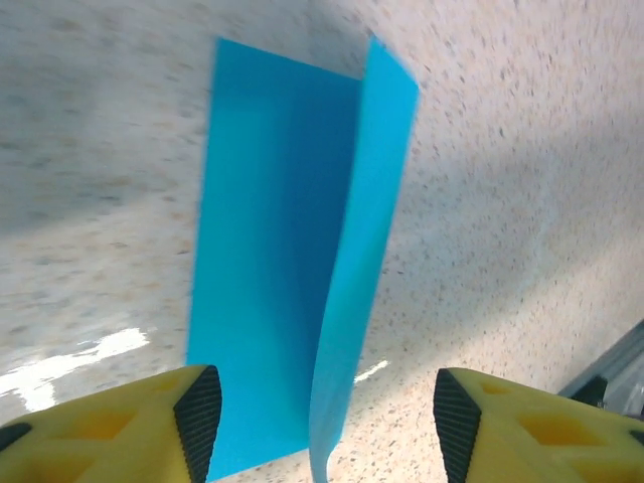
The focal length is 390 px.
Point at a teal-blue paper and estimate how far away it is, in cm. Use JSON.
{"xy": [307, 143], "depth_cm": 16.2}
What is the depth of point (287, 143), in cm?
15.7
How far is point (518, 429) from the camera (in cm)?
6.3
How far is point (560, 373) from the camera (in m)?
0.402
